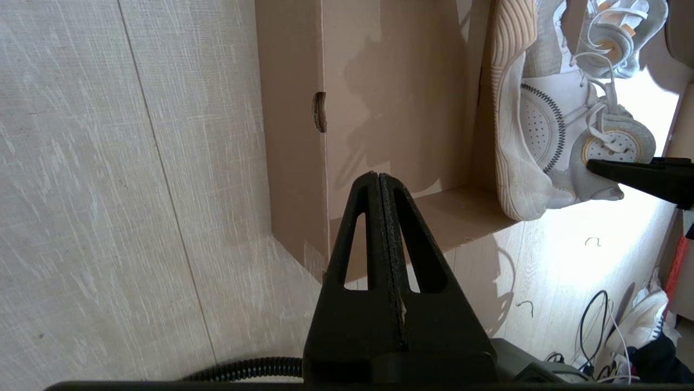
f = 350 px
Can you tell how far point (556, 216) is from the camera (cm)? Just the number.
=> 69.6
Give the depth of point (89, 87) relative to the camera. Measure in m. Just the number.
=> 0.267
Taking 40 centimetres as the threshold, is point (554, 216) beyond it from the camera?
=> Yes.
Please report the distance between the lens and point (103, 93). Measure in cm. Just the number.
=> 27.3
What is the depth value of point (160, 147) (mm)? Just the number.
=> 305
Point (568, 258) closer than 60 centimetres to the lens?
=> No.
